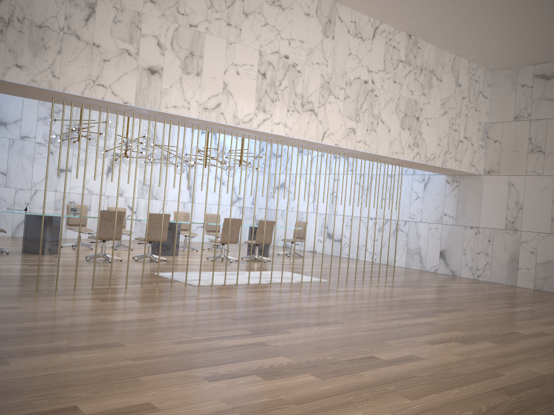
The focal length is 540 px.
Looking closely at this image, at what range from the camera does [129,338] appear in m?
4.87

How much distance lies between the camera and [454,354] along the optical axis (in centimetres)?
538

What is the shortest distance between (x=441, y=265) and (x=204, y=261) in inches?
237

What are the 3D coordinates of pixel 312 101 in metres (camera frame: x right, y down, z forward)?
(0.60, -1.81, 9.19)

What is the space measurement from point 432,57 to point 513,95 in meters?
2.54

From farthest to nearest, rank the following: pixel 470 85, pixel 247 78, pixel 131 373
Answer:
pixel 470 85 → pixel 247 78 → pixel 131 373

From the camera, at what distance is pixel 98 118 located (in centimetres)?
1489

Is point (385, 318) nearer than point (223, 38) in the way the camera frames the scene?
Yes

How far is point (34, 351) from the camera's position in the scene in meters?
4.22

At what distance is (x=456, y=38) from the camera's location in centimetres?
1083

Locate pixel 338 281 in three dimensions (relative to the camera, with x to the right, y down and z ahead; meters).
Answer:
(1.17, 1.40, 10.24)

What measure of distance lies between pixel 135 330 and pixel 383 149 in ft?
22.1

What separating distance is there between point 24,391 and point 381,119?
8388 millimetres

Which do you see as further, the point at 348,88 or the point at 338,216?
the point at 338,216

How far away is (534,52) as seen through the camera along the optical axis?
11.3 meters

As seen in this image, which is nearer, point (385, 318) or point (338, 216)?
point (385, 318)

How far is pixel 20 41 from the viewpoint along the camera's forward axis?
242 inches

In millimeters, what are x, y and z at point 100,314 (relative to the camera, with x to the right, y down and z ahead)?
(-1904, 1152, 5731)

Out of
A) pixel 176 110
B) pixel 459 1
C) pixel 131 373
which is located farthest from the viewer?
pixel 459 1

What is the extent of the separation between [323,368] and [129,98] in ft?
14.6

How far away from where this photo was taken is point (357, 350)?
520 centimetres

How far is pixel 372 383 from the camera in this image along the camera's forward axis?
4192mm

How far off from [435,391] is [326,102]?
20.3 ft
